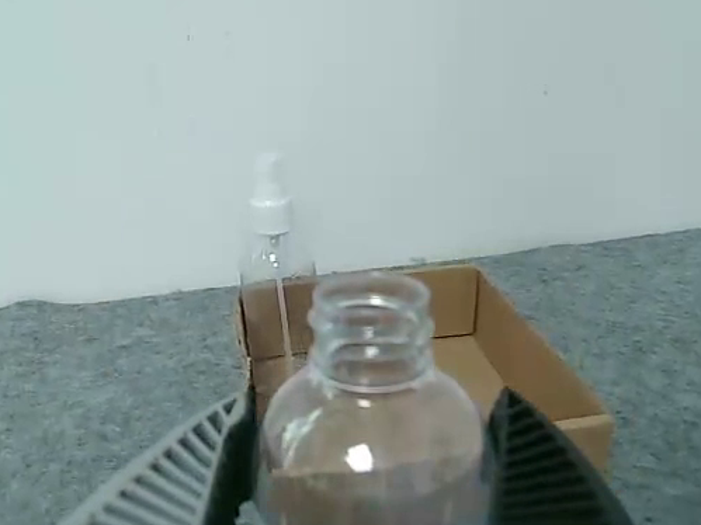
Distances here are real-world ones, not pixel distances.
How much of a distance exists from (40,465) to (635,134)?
0.544m

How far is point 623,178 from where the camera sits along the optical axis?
609 mm

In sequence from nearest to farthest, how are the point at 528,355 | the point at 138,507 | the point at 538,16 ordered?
the point at 138,507
the point at 528,355
the point at 538,16

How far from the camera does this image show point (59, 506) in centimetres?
32.5

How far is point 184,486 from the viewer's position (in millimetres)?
94

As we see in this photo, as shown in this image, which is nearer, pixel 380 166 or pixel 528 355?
pixel 528 355

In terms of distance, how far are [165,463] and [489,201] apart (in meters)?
0.527

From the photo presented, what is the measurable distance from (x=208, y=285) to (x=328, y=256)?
0.111 meters

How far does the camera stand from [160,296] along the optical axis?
52.2 centimetres

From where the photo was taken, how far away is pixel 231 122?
507 millimetres

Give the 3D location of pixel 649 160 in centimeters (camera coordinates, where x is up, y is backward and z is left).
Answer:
(9.3, -60.5, -27.5)

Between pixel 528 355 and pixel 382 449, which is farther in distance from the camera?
pixel 528 355

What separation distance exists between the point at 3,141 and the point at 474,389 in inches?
15.13

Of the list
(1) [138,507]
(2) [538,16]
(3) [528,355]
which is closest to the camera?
(1) [138,507]

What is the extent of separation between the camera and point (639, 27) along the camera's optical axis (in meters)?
0.538

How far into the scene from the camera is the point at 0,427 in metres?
0.378

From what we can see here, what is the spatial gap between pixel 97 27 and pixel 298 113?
15.9cm

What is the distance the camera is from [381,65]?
51.4 centimetres

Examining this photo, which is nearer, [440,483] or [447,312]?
[440,483]

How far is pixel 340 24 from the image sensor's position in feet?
1.613

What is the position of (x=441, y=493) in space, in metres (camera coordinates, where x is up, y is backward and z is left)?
(-0.040, -0.109, -0.016)

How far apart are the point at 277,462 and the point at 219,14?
0.424m

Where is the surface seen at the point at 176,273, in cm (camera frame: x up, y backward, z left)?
(-0.9, -54.2, 15.1)
